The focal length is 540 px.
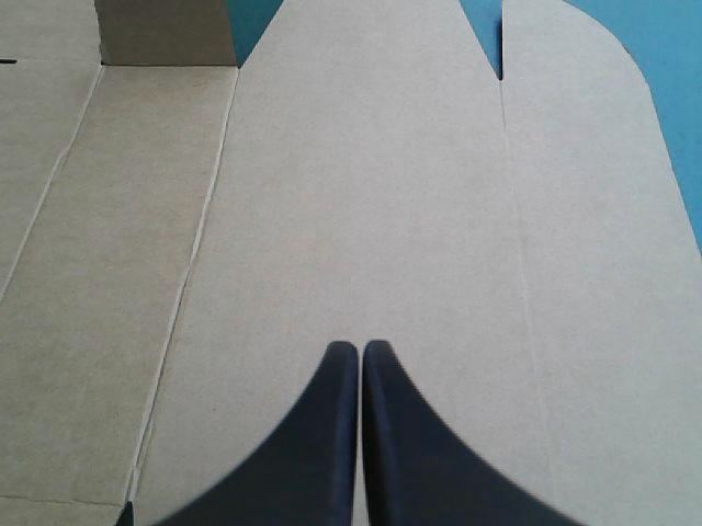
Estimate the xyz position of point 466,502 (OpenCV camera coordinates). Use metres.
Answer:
(0.014, 0.031, 0.064)

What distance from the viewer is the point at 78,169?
331 mm

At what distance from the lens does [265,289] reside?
11.47 inches

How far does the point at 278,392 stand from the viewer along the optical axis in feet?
0.86

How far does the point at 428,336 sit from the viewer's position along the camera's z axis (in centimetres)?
28.0

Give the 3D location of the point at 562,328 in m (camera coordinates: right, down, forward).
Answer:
(0.111, 0.047, 0.284)

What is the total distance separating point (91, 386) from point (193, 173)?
0.13 metres

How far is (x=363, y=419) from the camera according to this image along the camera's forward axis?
0.10 m

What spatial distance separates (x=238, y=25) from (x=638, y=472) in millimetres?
362

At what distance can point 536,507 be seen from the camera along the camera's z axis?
6.3 cm

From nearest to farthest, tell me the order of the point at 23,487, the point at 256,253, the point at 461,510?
1. the point at 461,510
2. the point at 23,487
3. the point at 256,253

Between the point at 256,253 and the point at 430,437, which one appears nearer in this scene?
the point at 430,437

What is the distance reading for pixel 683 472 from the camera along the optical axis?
0.25m

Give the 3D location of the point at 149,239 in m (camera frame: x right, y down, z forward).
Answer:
(-0.112, 0.001, 0.306)

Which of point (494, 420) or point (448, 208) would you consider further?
point (448, 208)

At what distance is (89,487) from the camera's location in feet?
0.79

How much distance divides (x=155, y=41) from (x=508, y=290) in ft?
0.93

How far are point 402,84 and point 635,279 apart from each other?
0.19 metres

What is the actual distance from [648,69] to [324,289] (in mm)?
284

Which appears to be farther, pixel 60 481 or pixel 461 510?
pixel 60 481

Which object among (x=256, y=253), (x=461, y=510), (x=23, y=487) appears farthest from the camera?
(x=256, y=253)

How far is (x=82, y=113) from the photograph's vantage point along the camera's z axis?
0.35m

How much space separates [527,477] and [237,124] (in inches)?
10.23
